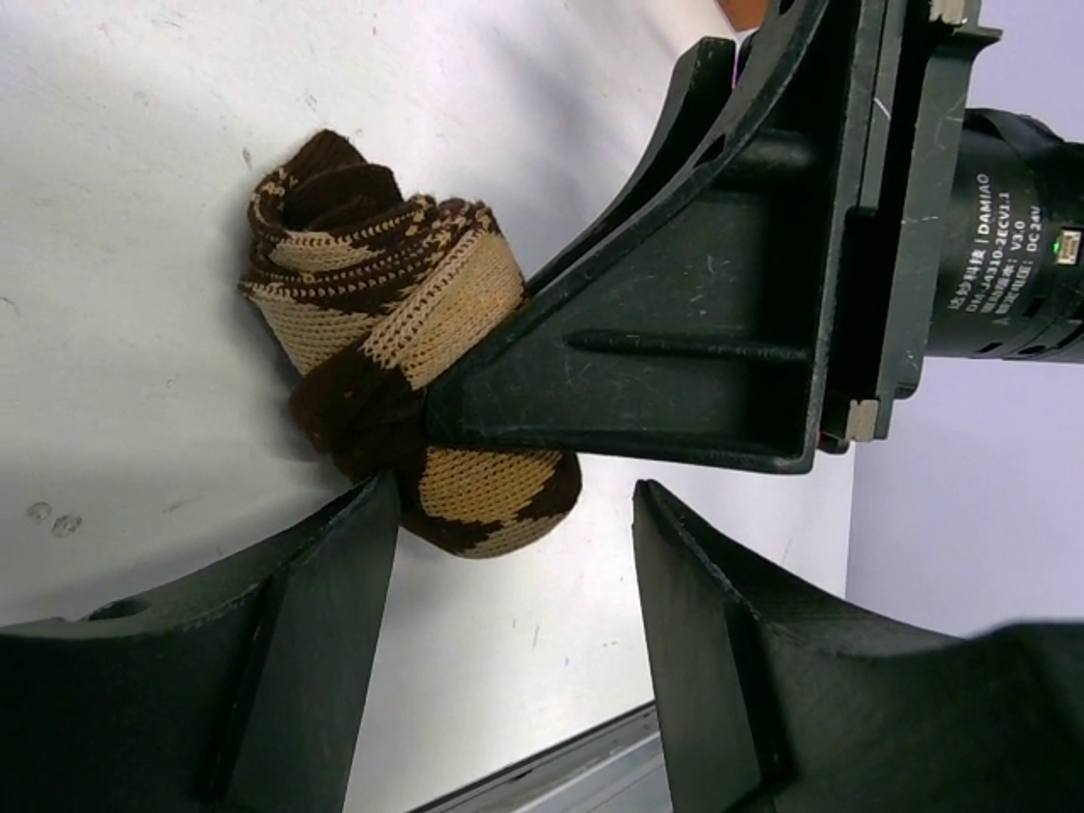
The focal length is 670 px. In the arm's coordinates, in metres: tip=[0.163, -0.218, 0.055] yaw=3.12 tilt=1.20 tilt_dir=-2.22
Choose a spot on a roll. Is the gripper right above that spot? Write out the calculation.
Roll: at (381, 348)
Going straight down, the gripper lands at: (509, 489)
Offset right in the image ≈ -0.032 m
Offset up in the image ≈ 0.030 m
Image right, in the arm's axes = (cos(yaw), sin(yaw)) = (cos(3.12), sin(3.12)) = (-1.000, 0.022)
Image up, in the arm's axes = (-sin(yaw), cos(yaw)) = (-0.022, -1.000)
Move = offset right × image right + offset up × image up = -0.032 × (-1.000, 0.022) + 0.030 × (-0.022, -1.000) = (0.031, -0.031) m
Goal = tip + move = (0.163, -0.218) + (0.031, -0.031) = (0.194, -0.249) m
Length of the move = √(0.031² + (-0.031)²) = 0.044 m
Lined up (within 0.02 m)? 0.044 ≥ 0.02, so no
